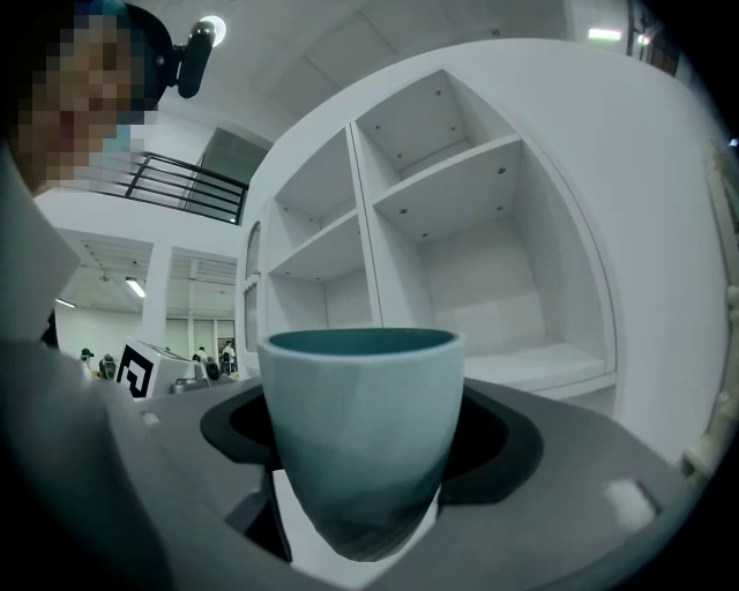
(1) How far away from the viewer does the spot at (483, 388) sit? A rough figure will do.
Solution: about 6 cm
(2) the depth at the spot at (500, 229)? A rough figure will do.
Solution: about 35 cm
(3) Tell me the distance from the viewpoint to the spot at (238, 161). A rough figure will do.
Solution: about 234 cm
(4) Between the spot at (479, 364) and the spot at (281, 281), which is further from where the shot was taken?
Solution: the spot at (281, 281)
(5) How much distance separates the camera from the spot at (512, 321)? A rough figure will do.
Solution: about 33 cm
